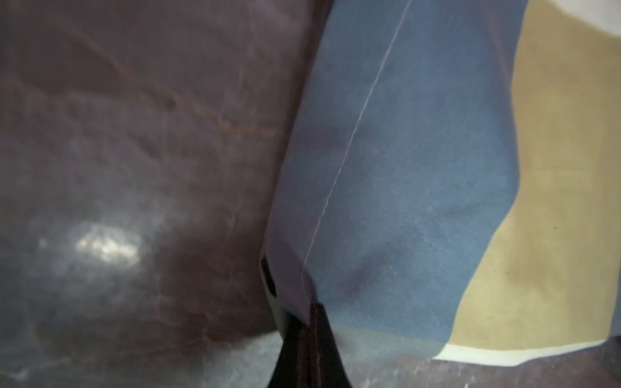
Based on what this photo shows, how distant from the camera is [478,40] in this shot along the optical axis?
8.5cm

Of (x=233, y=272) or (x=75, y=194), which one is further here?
(x=233, y=272)

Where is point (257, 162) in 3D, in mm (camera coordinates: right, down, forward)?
(-19, -10, 79)

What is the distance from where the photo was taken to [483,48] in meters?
0.086

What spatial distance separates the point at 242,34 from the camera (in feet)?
0.230

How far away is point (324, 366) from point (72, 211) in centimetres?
8.4

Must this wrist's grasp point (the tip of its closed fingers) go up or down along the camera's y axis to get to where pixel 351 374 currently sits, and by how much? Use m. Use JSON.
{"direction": "down", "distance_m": 0.042}

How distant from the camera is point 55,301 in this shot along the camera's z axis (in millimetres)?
64

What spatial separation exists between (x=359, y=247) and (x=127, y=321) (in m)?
0.088

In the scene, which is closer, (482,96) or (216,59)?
(216,59)

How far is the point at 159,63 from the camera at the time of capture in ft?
0.210

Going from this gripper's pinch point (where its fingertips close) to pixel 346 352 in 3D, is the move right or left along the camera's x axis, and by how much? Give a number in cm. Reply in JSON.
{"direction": "right", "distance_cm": 1.9}

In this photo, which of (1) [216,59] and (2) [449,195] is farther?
(2) [449,195]

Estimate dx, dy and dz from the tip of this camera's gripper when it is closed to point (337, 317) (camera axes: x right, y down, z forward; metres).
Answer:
(0.013, 0.004, 0.005)

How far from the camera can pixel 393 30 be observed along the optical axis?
0.255ft

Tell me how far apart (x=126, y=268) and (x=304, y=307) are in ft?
0.208

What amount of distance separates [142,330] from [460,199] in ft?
0.429

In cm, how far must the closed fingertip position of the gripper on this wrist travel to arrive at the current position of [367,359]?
5.2

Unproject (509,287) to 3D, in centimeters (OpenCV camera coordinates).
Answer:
(12.0, 5.3, 12.9)

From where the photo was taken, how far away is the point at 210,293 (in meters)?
0.081

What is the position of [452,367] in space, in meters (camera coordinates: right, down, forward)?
(0.099, 0.113, 0.149)

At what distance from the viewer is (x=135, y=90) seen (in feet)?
0.206

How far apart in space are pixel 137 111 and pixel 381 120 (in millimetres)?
80

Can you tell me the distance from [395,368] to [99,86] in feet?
0.591

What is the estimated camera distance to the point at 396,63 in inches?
3.11
